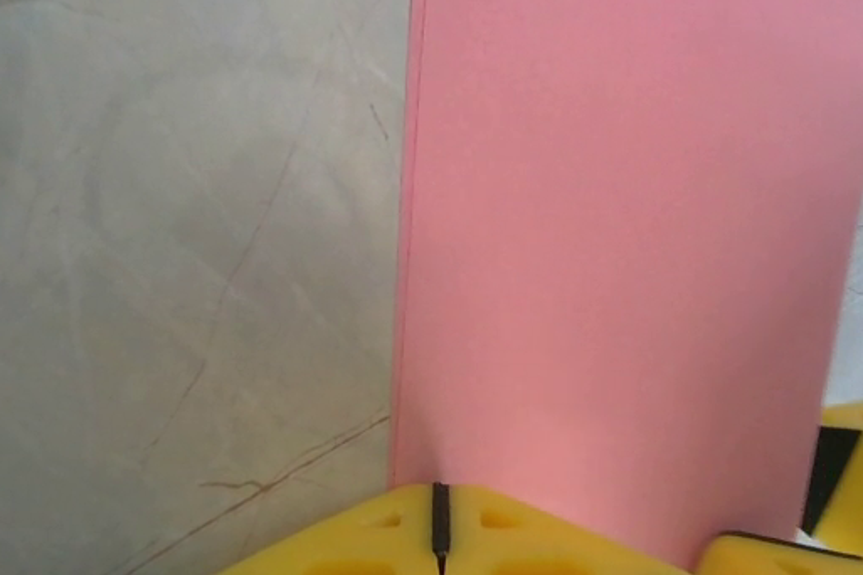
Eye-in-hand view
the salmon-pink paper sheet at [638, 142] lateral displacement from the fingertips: 2.9 centimetres to the right.
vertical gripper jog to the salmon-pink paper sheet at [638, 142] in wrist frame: 4.7 centimetres up.
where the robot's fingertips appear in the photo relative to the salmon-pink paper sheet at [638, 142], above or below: Below.
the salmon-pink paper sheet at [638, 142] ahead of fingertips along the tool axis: 2.6 centimetres.
